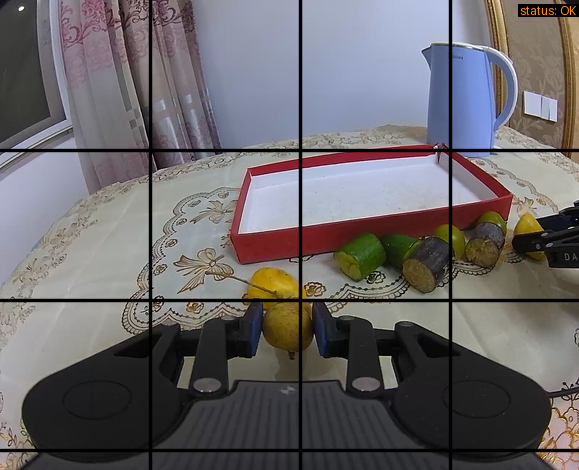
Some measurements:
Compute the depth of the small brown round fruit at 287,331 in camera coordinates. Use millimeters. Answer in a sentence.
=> Along the camera's viewing axis, the small brown round fruit at 287,331 is 131 mm out.
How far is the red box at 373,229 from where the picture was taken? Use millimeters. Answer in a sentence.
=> The estimated depth of the red box at 373,229 from the camera is 238 mm.
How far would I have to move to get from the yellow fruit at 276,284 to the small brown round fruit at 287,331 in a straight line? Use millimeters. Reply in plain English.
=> Straight-line distance, the yellow fruit at 276,284 to the small brown round fruit at 287,331: 73 mm.
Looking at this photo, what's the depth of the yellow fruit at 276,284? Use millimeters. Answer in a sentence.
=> Judging by eye, the yellow fruit at 276,284 is 202 mm from the camera.
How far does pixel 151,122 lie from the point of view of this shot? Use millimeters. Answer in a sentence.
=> The depth of pixel 151,122 is 805 mm.
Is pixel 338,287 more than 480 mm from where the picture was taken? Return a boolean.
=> False
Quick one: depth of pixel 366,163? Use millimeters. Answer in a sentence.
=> The distance from the camera to pixel 366,163 comes out to 396 mm.
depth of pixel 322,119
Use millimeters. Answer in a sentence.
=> The estimated depth of pixel 322,119 from the camera is 1123 mm.
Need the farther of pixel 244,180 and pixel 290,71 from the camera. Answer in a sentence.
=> Measured from the camera, the farther of pixel 244,180 and pixel 290,71 is pixel 290,71.
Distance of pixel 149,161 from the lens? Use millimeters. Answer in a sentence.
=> In camera coordinates, pixel 149,161 has a depth of 836 mm.
